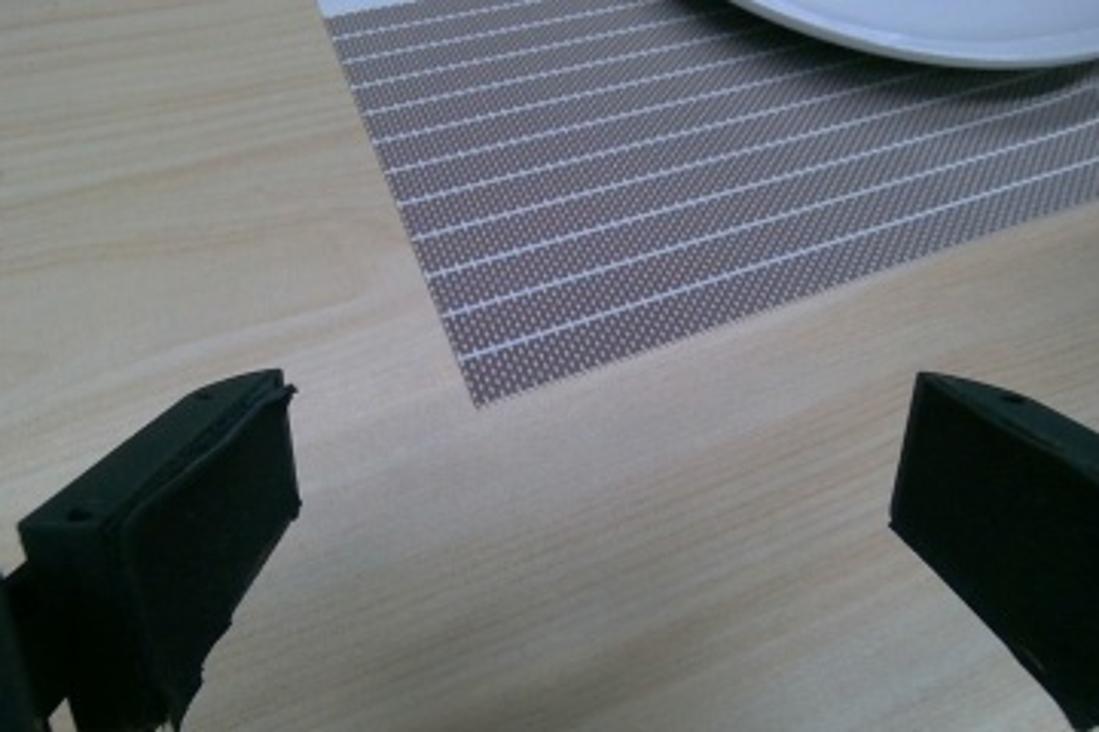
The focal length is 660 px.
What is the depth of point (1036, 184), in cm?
19.0
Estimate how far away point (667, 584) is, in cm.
12.9
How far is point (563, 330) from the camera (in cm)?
15.8
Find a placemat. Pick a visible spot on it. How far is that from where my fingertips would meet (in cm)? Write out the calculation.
Where the fingertips would meet: at (594, 403), depth ≈ 11.2 cm
Placemat: at (660, 163), depth ≈ 18.7 cm
Ahead = object depth - fingertip depth = 18.7 - 11.2 = 7.5 cm
Right of the fingertips ≈ 2.6 cm
Down from the fingertips ≈ -6.4 cm
Straight-line distance = sqrt(ahead^2 + right^2 + down^2) = sqrt(7.5^2 + 2.6^2 + (-6.4)^2) = 10.2 cm
